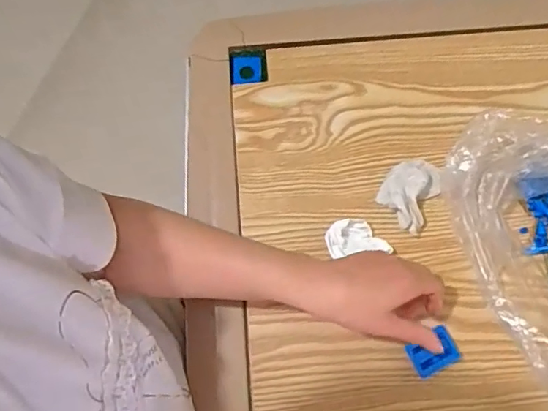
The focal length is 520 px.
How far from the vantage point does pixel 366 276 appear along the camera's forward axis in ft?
1.466

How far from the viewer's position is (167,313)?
0.566m

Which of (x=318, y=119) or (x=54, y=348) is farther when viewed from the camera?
(x=318, y=119)

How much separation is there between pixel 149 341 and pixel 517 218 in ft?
1.256

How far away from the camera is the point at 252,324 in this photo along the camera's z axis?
50.9cm

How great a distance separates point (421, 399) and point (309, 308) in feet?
0.494

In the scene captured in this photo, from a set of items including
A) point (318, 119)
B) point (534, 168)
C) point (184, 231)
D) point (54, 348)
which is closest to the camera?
point (54, 348)

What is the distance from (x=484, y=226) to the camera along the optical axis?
494 mm

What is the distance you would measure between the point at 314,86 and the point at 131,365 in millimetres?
356

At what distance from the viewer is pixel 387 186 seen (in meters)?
0.540

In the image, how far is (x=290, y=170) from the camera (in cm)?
55.3

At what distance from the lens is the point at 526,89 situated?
0.579 meters

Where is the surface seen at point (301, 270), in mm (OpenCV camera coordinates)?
(24, 56, 448)

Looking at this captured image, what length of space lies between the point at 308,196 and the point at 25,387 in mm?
324

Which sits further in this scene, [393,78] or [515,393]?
[393,78]

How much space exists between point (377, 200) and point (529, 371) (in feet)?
0.714

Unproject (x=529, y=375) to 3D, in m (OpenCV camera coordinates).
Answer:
(0.242, 0.161, 0.492)

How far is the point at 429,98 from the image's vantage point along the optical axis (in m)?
0.577

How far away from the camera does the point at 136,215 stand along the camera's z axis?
466mm

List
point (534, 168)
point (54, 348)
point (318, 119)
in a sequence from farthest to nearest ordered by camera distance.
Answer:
point (318, 119)
point (534, 168)
point (54, 348)

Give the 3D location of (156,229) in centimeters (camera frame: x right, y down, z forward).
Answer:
(-10.4, 2.1, 45.9)

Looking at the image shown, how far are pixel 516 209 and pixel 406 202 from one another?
4.62 inches
